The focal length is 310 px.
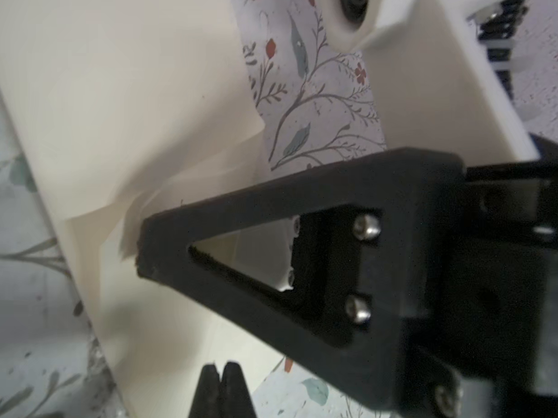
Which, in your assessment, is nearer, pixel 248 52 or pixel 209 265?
pixel 209 265

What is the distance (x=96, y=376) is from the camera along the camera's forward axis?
0.089m

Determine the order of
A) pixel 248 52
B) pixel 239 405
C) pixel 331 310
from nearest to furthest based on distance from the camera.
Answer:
pixel 239 405, pixel 331 310, pixel 248 52

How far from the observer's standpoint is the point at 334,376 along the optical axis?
86 mm

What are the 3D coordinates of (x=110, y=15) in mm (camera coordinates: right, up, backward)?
(-54, 58, -89)

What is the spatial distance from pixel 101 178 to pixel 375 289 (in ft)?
0.280

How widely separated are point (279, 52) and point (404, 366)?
136 millimetres

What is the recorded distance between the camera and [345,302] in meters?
0.092

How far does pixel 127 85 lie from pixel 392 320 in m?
0.101

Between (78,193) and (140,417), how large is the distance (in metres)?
0.076

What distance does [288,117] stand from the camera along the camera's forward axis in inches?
6.37

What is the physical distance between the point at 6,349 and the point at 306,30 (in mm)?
186

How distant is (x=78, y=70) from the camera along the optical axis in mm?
82

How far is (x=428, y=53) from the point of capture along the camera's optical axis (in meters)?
0.102

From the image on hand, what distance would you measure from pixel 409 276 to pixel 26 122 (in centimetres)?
10.8

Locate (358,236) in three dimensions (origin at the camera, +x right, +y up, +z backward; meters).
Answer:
(0.021, -0.007, -0.089)

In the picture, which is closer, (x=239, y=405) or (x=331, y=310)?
(x=239, y=405)

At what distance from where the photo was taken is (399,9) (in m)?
0.100

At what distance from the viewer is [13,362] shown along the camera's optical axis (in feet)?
0.235

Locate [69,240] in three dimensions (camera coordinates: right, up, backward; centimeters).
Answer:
(-6.3, -0.9, -8.2)

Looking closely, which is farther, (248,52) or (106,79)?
(248,52)

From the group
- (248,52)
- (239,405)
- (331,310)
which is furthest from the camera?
(248,52)

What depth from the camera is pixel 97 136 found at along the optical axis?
87mm
